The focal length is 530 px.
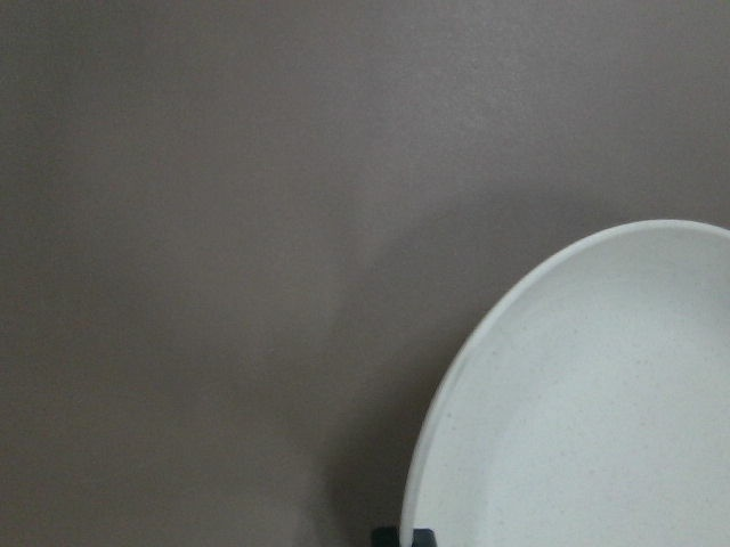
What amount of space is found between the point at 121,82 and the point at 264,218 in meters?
0.07

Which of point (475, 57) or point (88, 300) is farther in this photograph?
point (475, 57)

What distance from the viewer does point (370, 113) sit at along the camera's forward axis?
0.20m

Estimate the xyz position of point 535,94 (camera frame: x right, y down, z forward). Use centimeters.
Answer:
(7.1, -7.7, 22.3)

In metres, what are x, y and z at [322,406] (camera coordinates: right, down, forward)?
(-0.015, 0.046, 0.187)

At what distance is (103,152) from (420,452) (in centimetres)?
14.3

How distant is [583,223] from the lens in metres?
0.22

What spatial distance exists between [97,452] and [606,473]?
0.567ft

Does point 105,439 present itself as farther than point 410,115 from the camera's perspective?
No

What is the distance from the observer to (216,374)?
0.18m

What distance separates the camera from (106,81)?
182 mm

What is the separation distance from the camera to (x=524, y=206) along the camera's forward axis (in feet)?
0.70

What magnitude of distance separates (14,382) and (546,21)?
0.25 m

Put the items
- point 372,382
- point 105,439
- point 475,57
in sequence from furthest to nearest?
point 475,57 > point 372,382 > point 105,439

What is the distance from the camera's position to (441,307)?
20.2 centimetres

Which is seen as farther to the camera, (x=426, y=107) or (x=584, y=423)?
(x=426, y=107)

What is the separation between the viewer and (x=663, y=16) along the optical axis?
246 millimetres

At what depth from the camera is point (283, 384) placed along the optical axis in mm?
184

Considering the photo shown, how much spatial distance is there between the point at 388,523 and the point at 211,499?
0.06m

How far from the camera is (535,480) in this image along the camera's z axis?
0.18 meters

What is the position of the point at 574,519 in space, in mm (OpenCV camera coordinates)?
(72, 84, 182)

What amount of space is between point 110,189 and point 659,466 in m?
0.22

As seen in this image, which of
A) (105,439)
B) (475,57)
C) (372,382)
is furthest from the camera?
(475,57)
